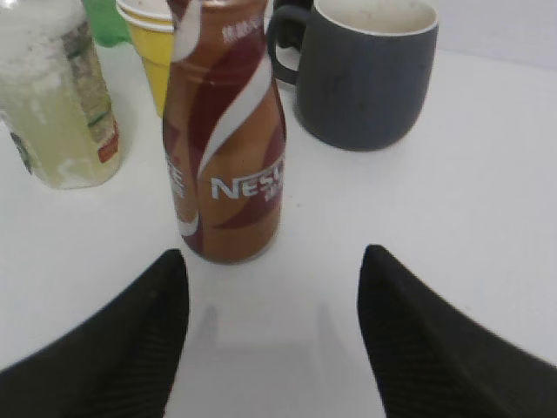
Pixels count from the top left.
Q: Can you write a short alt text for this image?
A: A black gripper facing a brown bottle, a mug and other items on a white tabletop.
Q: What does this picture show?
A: A brown and white bottle, a dark mug, a clear container and something yellow stand on a white surface, with two black gripper fingers in the foreground.
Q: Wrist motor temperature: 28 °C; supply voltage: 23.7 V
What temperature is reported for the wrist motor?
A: 28 °C
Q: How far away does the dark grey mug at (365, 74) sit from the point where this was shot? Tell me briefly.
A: Roughly 9.9in from the viewpoint.
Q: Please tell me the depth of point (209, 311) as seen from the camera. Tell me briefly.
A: Point (209, 311) sits about 8.1in away.
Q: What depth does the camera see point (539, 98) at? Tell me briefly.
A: I'd estimate 14.0in.
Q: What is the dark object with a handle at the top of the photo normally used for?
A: Holding drinks
